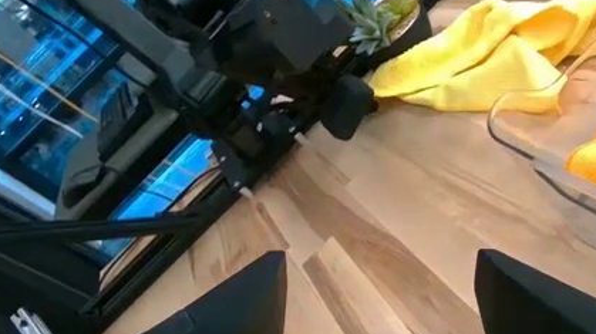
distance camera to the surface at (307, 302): 16.9 inches
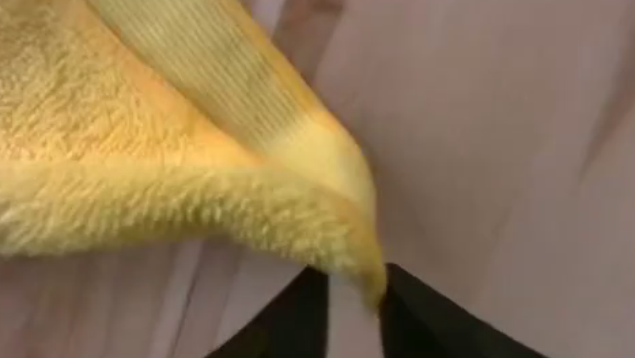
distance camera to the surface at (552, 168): 5.5 inches
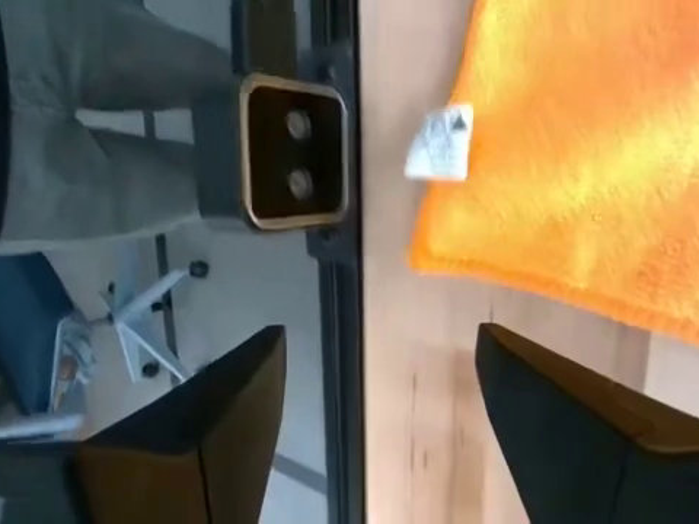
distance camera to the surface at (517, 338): 3.8 inches
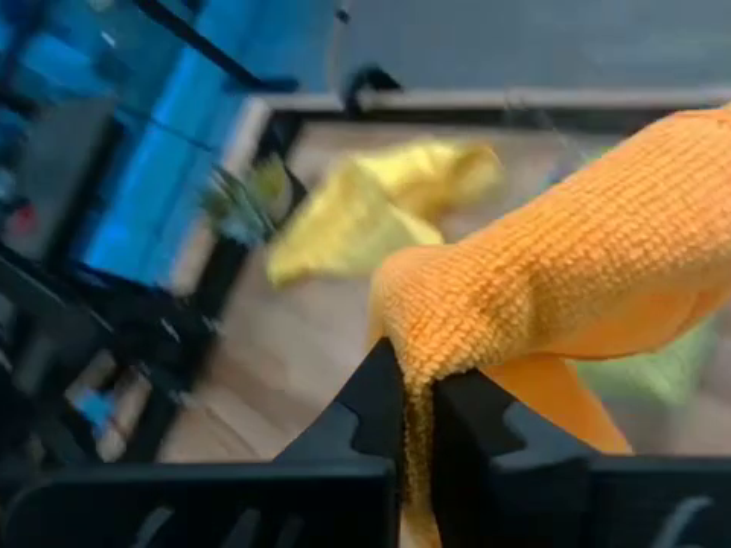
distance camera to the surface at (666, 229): 3.8 inches
